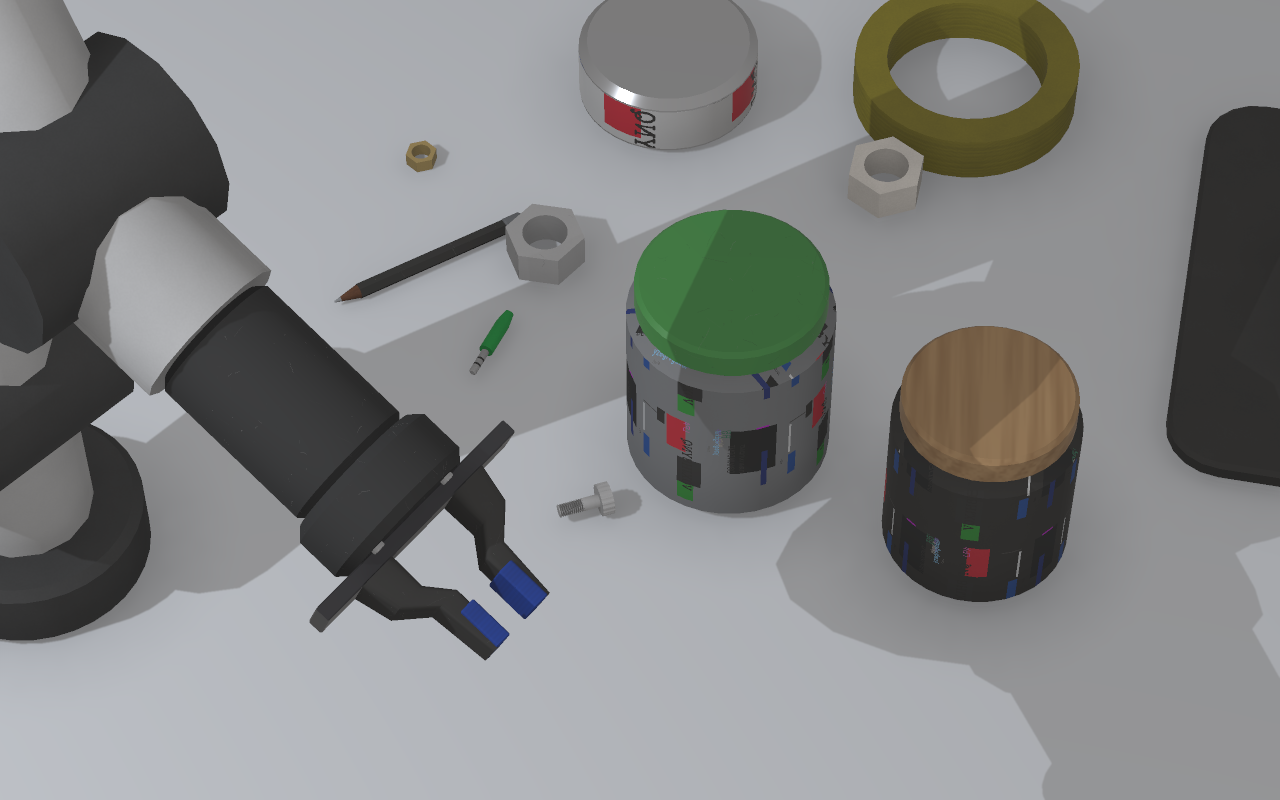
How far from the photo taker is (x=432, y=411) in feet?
5.13

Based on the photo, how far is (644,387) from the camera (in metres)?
1.48

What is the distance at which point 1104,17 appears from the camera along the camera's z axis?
1714 millimetres

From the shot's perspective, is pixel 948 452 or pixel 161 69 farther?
pixel 948 452

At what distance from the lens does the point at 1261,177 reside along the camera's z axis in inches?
64.40

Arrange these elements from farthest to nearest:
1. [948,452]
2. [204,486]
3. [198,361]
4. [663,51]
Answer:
[663,51], [204,486], [948,452], [198,361]

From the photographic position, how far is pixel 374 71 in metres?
1.69

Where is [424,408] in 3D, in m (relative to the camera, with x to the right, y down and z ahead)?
(-0.096, 0.004, 1.565)

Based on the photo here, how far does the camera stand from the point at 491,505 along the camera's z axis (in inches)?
46.88

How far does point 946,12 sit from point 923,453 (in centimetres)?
33.0

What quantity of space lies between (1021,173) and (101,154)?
602mm

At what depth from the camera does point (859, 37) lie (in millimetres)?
1673

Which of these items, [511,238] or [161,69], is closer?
[161,69]

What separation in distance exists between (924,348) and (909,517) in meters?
0.07

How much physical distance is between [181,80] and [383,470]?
569 mm

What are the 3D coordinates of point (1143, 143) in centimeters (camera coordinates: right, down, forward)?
(23.8, -12.1, 166.3)

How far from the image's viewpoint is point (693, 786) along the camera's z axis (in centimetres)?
144.2
